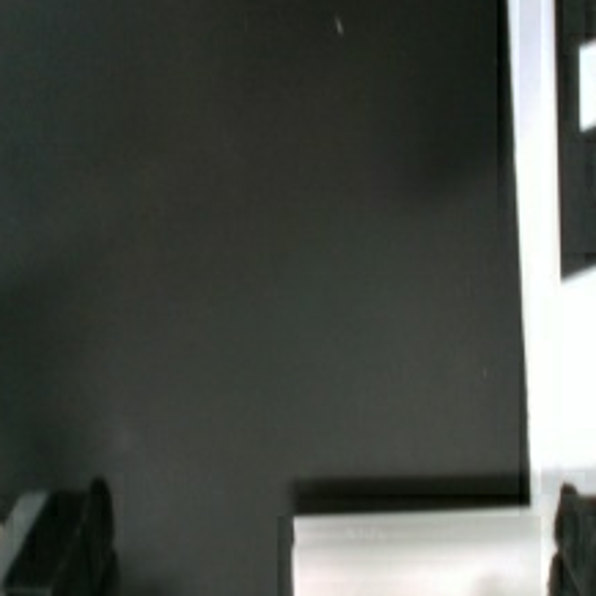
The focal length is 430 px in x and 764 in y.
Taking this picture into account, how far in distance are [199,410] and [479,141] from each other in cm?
9.4

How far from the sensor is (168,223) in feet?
0.409

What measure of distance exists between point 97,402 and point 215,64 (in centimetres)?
7.1

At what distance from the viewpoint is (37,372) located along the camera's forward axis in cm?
13.6

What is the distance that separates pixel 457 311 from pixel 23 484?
0.143 metres

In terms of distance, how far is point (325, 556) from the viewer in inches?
5.57

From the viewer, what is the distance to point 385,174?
0.120m

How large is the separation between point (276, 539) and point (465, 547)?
0.061m

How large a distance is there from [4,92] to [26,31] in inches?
0.47

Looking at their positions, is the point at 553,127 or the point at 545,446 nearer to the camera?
the point at 553,127

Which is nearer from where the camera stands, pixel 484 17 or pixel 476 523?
pixel 484 17

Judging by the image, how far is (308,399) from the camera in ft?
0.447

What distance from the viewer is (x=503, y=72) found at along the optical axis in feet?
0.374

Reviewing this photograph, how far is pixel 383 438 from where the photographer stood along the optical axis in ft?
0.455

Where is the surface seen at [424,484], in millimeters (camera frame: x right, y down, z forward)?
(41, 34, 142)

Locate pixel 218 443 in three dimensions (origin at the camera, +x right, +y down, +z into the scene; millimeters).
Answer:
(-26, 26, 140)

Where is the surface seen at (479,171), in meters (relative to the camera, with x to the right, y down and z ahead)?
(0.050, -0.020, 0.120)

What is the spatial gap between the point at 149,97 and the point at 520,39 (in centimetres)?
9.8

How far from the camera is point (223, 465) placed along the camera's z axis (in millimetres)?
142

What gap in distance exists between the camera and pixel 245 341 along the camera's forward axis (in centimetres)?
13.2

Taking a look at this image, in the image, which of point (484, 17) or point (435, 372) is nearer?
point (484, 17)
